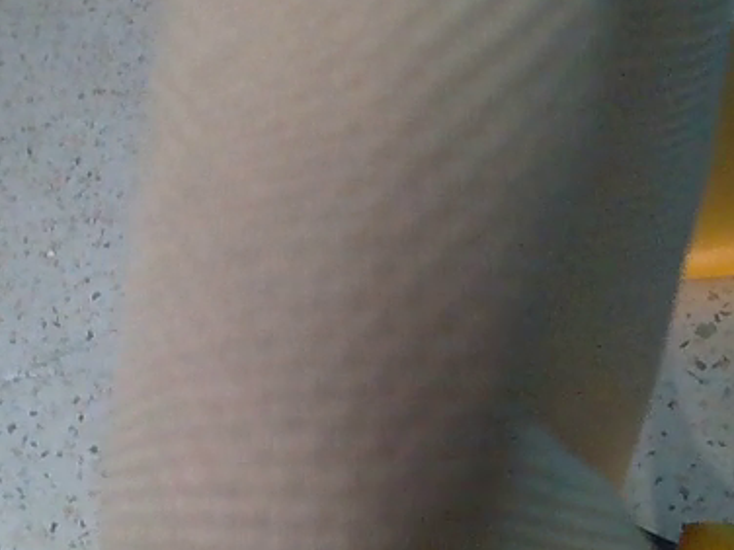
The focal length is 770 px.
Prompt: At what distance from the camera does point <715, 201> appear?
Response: The estimated depth of point <715, 201> from the camera is 20.0 cm.

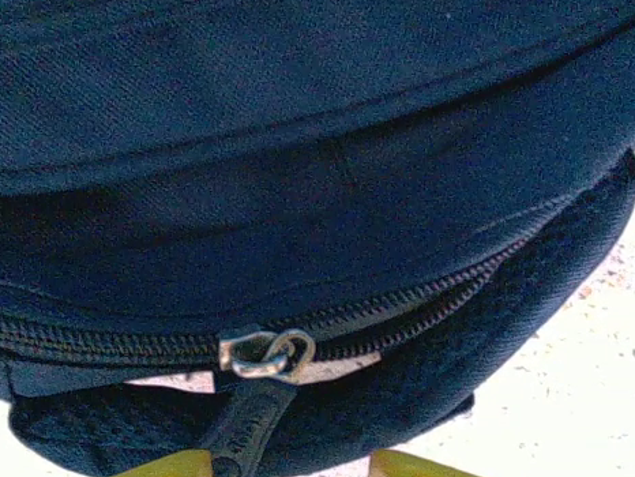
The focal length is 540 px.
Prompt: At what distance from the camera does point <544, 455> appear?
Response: The estimated depth of point <544, 455> from the camera is 17.3 cm.

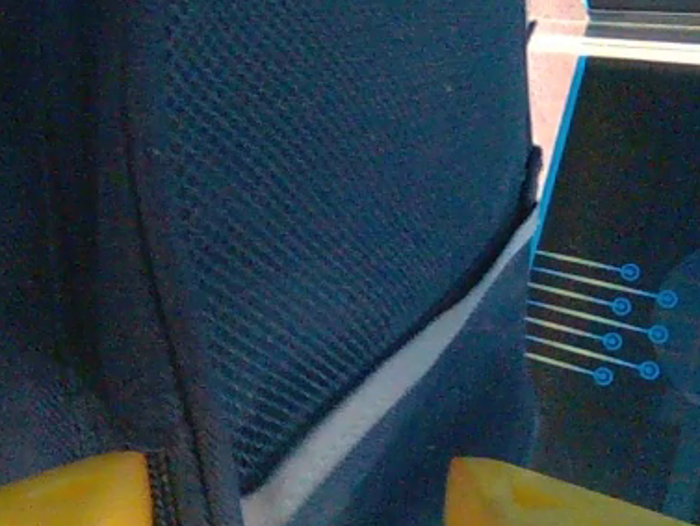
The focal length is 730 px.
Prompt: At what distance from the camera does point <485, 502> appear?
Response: The estimated depth of point <485, 502> from the camera is 7.9 cm.

